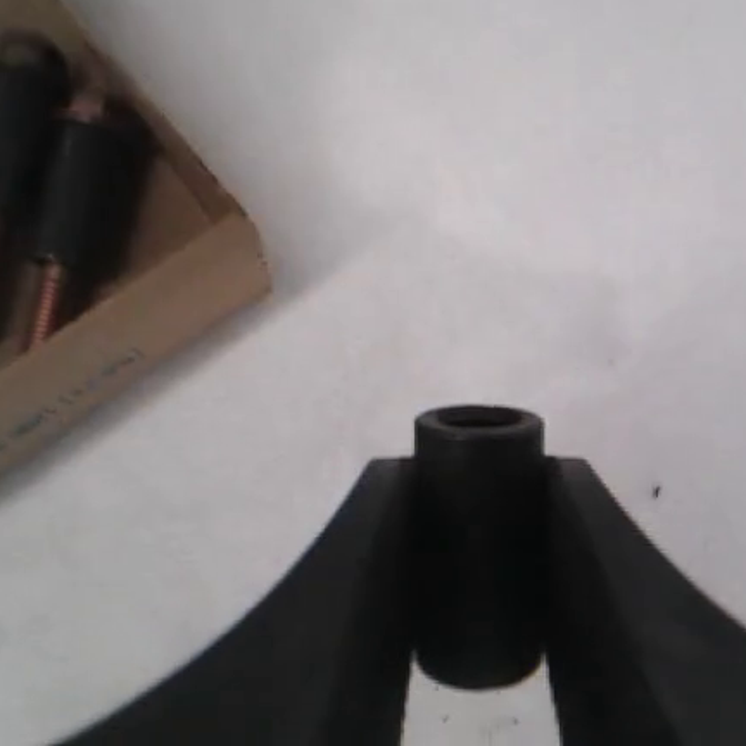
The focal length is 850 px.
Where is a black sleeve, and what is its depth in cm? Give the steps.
Location: (480, 591)
Edges: (472, 690), (484, 407)
Apparent span = sqrt((484 - 472)^2 + (690 - 407)^2) = 283 px
True span: about 3.6 cm
Depth = focal length * true span / apparent span = 850 * 3.6 / 283 = 10.8 cm
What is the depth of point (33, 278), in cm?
21.9
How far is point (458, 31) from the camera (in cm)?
25.7
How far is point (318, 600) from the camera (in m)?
0.080
